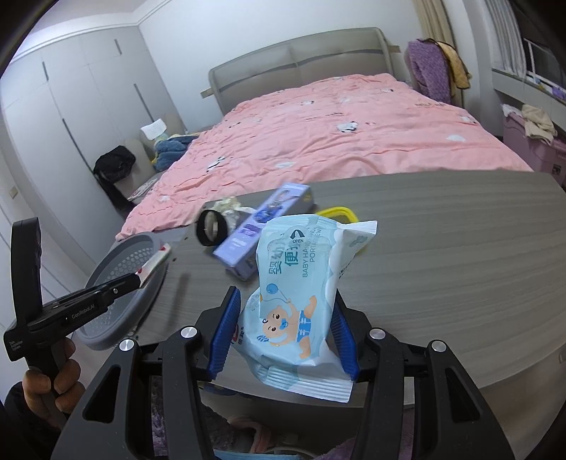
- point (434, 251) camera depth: 192 millimetres.
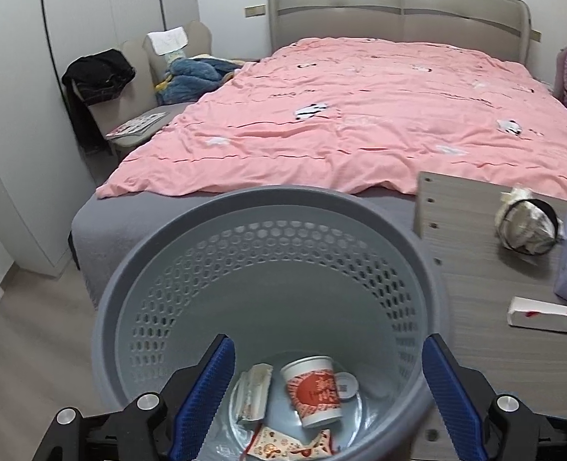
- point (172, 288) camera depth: 289 millimetres.
